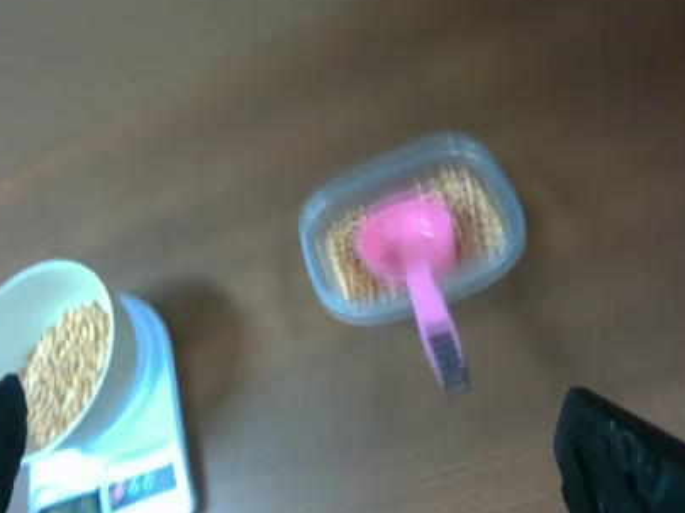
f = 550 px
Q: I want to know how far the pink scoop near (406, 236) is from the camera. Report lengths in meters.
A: ~0.416 metres
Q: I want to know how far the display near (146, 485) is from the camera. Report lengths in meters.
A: ~0.448 metres
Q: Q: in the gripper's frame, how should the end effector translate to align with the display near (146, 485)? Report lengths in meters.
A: left 0.121 metres, down 0.320 metres
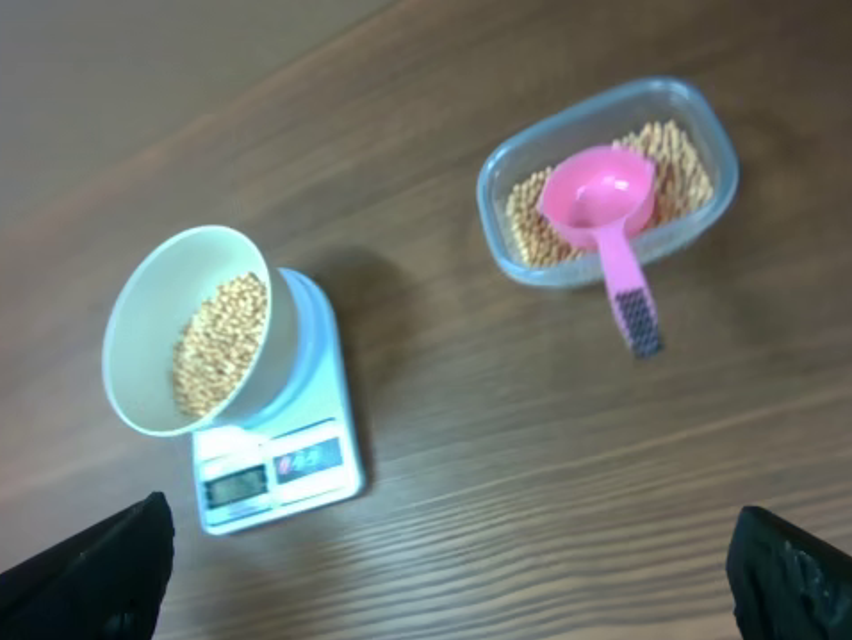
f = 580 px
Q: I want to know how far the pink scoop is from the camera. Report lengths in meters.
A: ~0.410 metres
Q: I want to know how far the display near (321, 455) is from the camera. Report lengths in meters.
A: ~0.454 metres
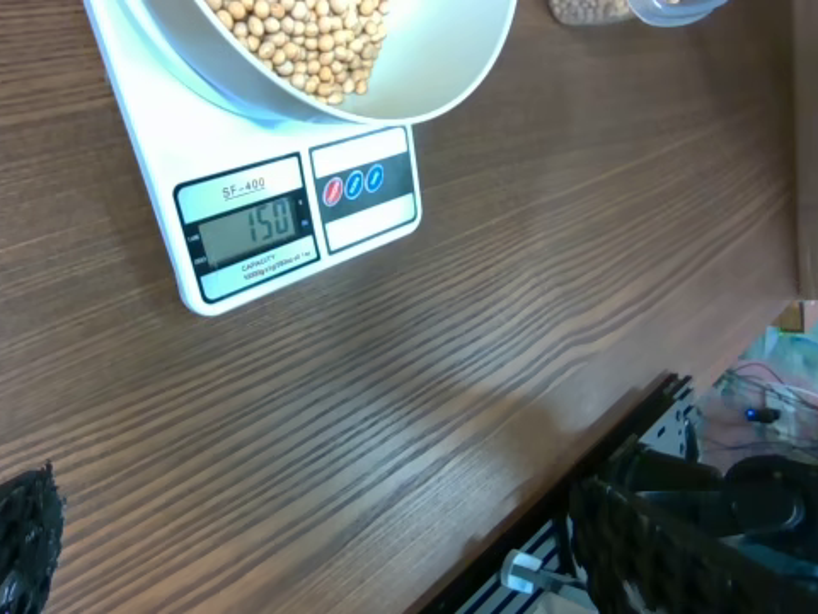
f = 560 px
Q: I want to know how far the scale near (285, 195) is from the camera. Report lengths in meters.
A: ~0.267 metres
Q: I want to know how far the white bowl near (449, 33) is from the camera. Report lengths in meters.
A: ~0.242 metres
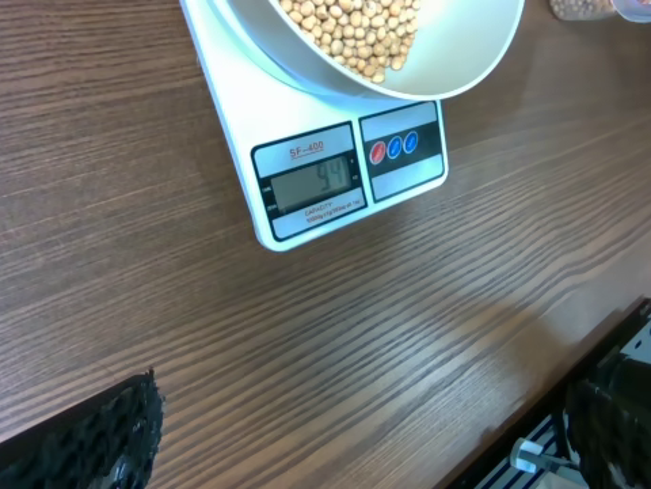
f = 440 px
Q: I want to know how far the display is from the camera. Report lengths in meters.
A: ~0.261 metres
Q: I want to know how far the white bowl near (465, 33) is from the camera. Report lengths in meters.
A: ~0.242 metres
